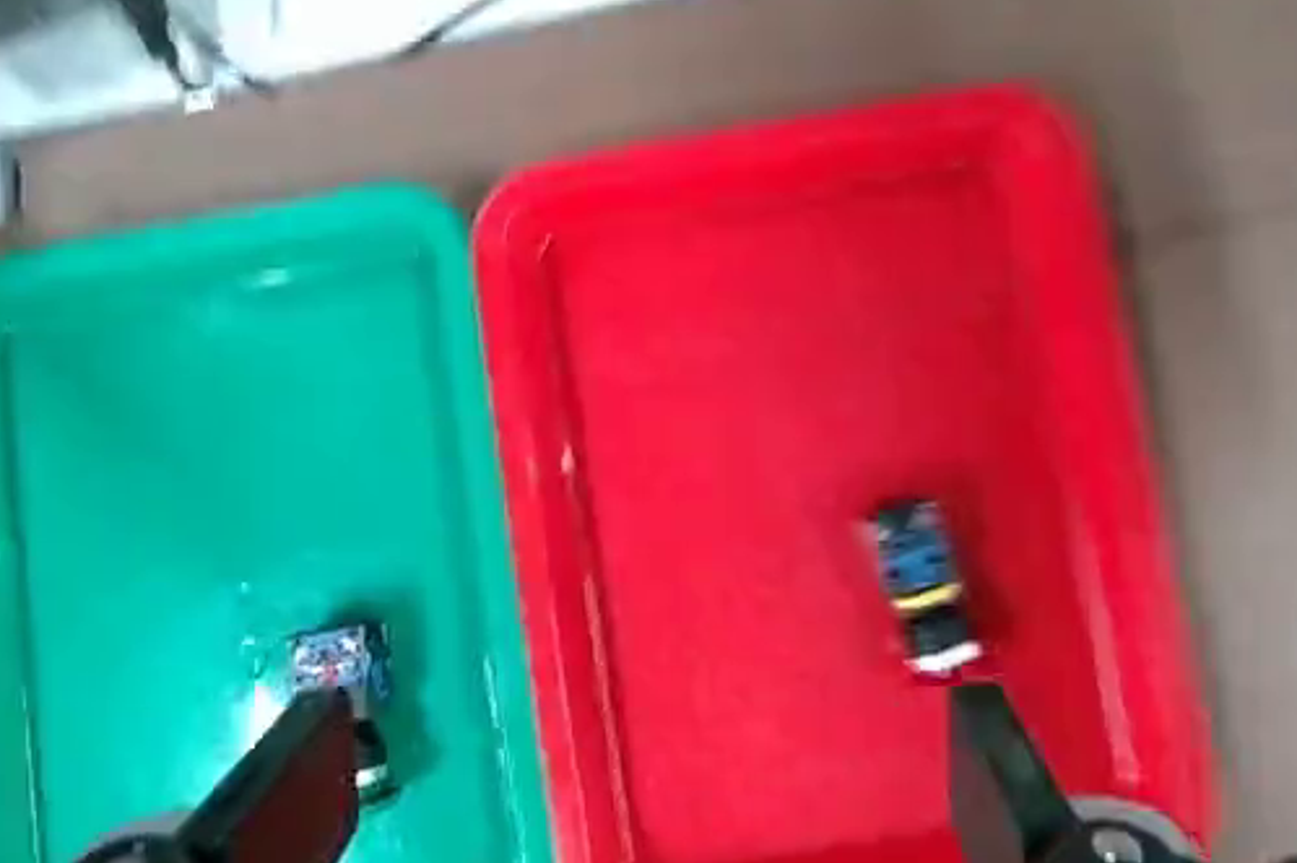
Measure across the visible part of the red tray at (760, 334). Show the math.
True size ~ 26.3 cm
Edge pixels: (520, 581), (1150, 471)
Apparent size = sqrt((1150 - 520)**2 + (581 - 471)**2) = 640 px
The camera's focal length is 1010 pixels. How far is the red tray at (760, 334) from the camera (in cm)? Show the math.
Depth = focal length * true size / apparent size = 1010 * 26.3 / 640 = 41.5 cm
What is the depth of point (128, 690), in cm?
45.3
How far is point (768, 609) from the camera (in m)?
0.44
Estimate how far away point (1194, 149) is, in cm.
45.2
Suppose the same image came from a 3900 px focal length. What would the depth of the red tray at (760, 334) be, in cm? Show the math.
Depth = focal length * true size / apparent size = 3900 * 26.3 / 640 = 160.3 cm
